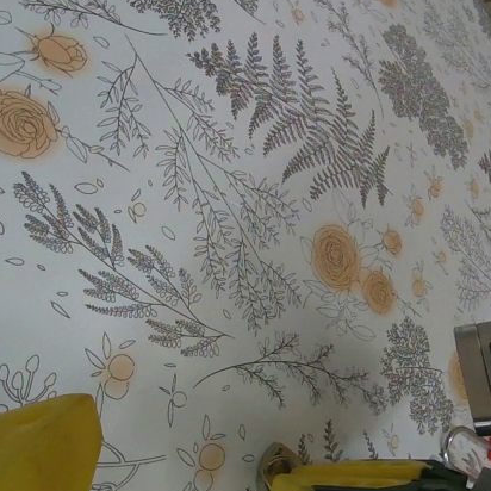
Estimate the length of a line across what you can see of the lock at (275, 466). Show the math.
True size ~ 2.3 cm
Opposite edges: (256, 486), (290, 451)
Apparent size = sqrt((290 - 256)**2 + (486 - 451)**2) = 49 px
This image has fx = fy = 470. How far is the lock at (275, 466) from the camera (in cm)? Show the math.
Depth = focal length * true size / apparent size = 470 * 2.3 / 49 = 22.1 cm
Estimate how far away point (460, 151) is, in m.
0.402
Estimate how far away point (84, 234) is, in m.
0.188
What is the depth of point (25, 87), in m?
0.185
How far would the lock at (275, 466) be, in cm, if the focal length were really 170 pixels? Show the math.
Depth = focal length * true size / apparent size = 170 * 2.3 / 49 = 8.0 cm
